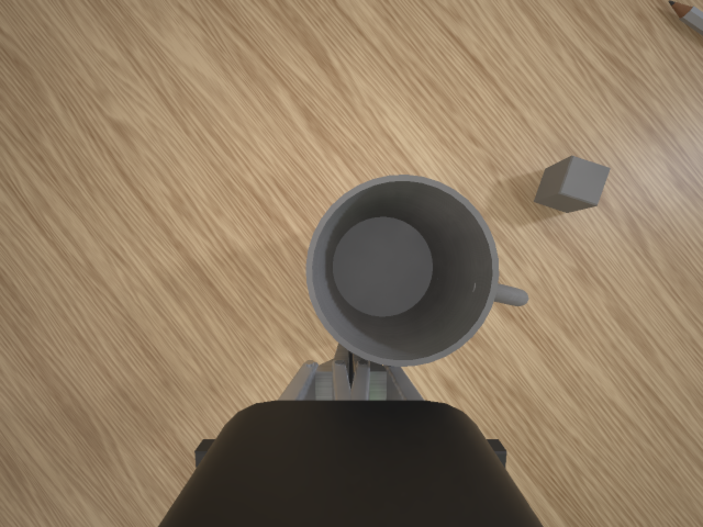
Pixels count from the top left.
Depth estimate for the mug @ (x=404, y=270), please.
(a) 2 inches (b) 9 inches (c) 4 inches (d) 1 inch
b

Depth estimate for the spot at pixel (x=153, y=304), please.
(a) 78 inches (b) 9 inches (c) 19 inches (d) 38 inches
b

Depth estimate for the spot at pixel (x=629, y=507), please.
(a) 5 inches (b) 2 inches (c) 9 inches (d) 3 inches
c

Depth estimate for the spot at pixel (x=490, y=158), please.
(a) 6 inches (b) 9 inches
b

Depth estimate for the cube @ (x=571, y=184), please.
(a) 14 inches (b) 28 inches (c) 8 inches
c

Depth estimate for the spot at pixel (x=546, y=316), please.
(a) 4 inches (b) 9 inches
b

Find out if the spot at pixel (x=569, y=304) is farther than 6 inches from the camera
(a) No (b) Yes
b

